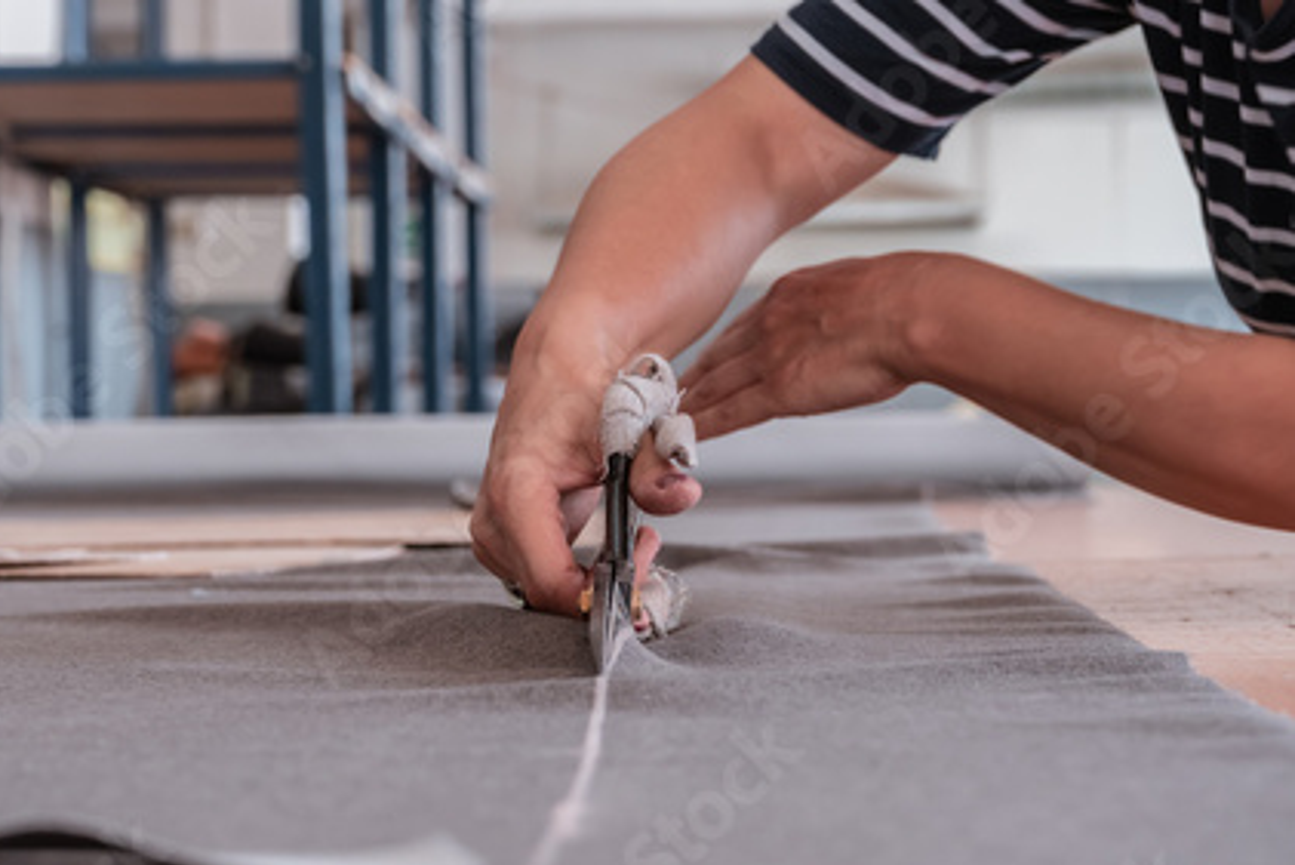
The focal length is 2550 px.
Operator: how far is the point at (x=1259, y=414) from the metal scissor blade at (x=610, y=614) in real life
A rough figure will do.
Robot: around 37 cm
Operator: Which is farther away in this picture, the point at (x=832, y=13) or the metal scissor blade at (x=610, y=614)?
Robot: the point at (x=832, y=13)
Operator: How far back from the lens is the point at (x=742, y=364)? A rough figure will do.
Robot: around 175 cm
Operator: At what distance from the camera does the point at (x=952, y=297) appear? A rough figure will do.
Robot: around 153 cm
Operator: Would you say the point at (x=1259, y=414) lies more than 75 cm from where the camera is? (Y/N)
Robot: Y
